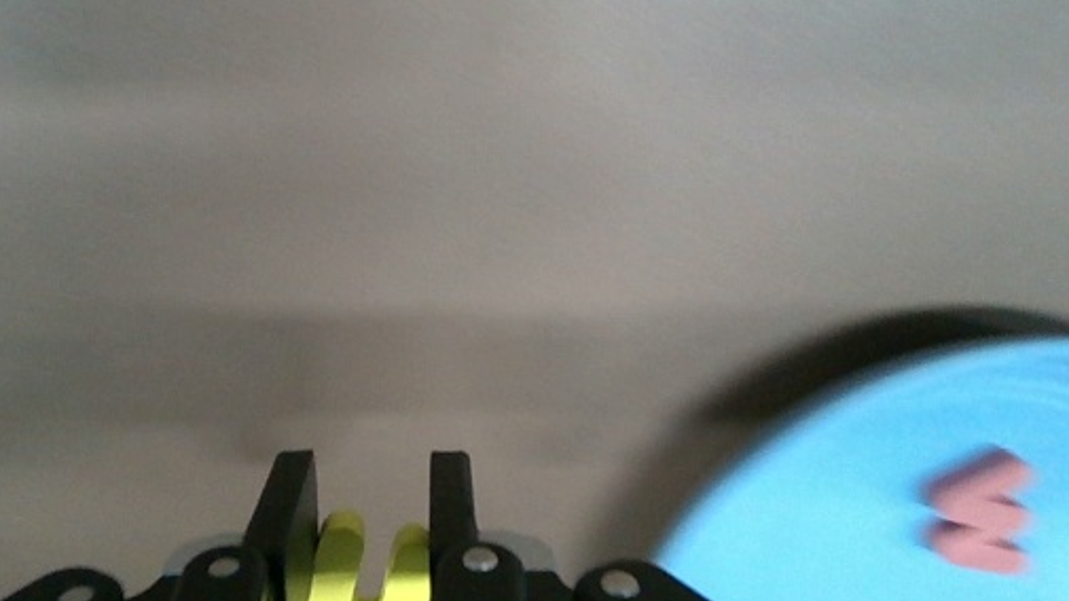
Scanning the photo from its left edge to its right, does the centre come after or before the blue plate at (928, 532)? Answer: before
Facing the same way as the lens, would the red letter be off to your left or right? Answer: right
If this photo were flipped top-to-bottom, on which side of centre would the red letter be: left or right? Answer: right
